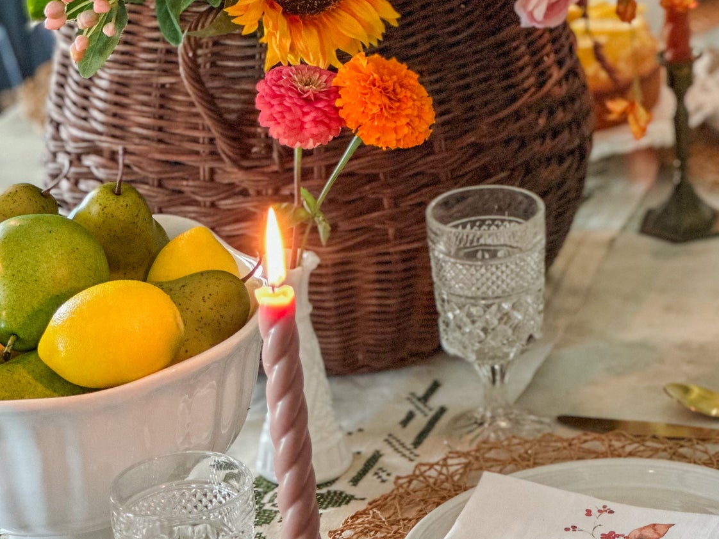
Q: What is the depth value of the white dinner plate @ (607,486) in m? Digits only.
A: 1.49
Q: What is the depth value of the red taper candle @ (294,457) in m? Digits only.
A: 1.16
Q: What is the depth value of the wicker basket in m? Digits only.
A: 1.59
